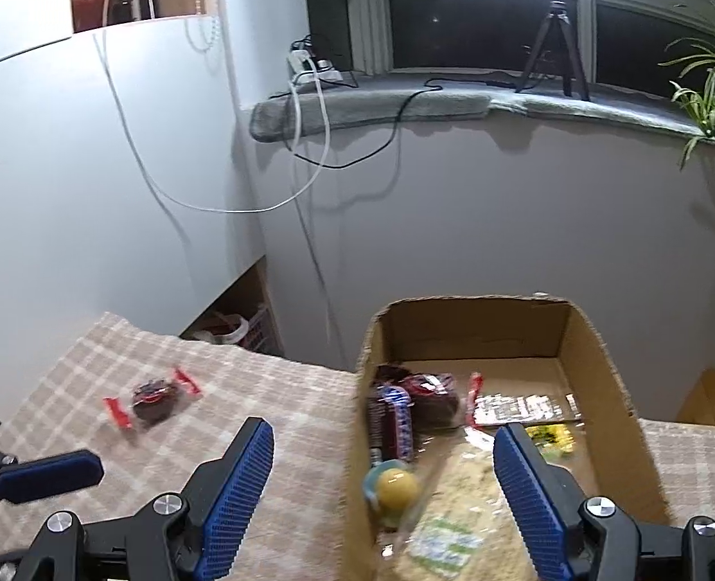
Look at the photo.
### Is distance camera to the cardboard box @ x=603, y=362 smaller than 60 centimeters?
yes

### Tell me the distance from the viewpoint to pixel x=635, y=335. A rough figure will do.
59 centimeters

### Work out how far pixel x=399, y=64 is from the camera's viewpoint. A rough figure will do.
121 centimeters

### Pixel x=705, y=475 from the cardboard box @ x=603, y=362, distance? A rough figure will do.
13 centimeters

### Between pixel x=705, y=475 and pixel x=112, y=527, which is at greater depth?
pixel x=705, y=475

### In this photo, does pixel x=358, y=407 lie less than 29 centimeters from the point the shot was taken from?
yes

